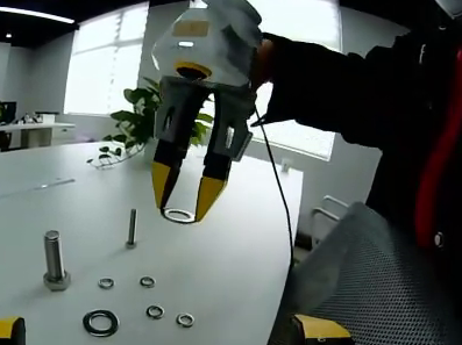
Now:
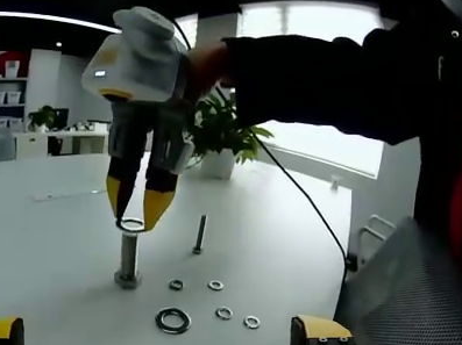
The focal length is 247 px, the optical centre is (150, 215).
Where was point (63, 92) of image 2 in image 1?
[11, 85]
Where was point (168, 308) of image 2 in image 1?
[96, 309]
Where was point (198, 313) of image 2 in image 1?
[128, 313]
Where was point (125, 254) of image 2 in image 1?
[49, 255]
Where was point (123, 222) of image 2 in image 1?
moved
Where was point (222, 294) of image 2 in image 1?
[154, 291]
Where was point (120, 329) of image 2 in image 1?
[48, 334]
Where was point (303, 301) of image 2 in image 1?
[243, 293]
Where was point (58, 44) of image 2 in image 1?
[8, 36]
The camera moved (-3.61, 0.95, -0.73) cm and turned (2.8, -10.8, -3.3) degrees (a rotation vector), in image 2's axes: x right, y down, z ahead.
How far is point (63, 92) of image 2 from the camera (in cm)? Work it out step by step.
Same point in image 1: (11, 85)
Lens distortion: too large to triangulate
Depth by eye ≈ 521.7 cm
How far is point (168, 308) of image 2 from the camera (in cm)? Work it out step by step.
Same point in image 1: (96, 309)
Lens distortion: too large to triangulate
Depth by eye ≈ 25.6 cm
